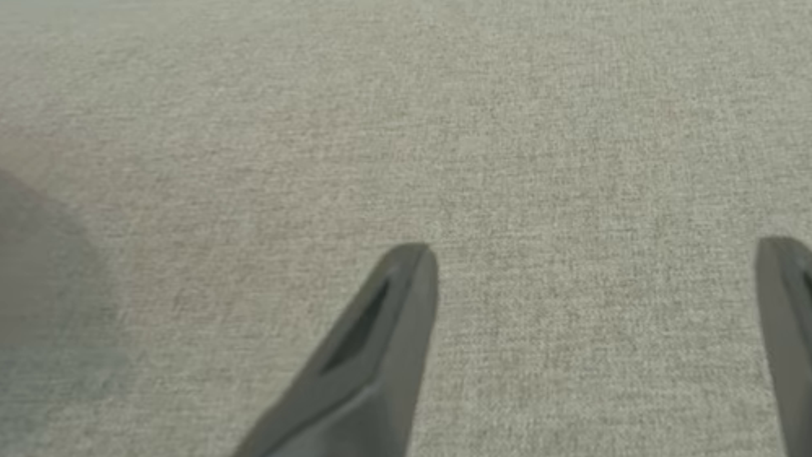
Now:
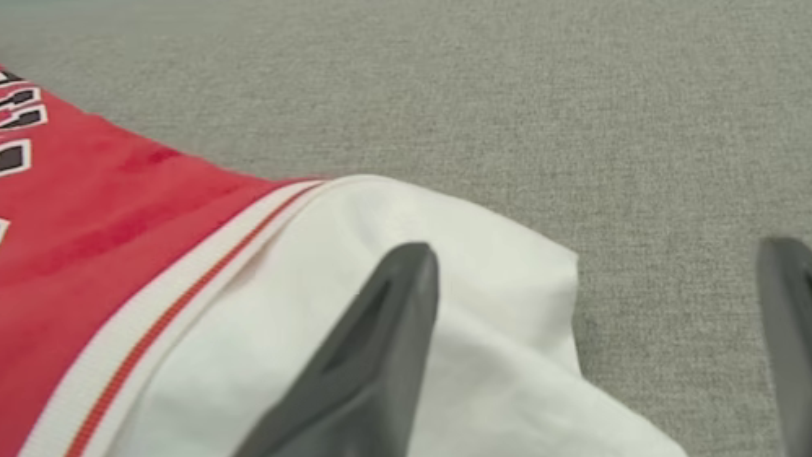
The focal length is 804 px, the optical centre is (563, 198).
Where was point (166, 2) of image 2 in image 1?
out of view
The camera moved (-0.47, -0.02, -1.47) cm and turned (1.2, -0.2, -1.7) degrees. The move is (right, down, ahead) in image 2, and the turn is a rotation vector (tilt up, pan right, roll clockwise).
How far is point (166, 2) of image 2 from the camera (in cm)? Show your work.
Same point in image 1: out of view, so can't triangulate
Estimated depth ≈ 39.2 cm
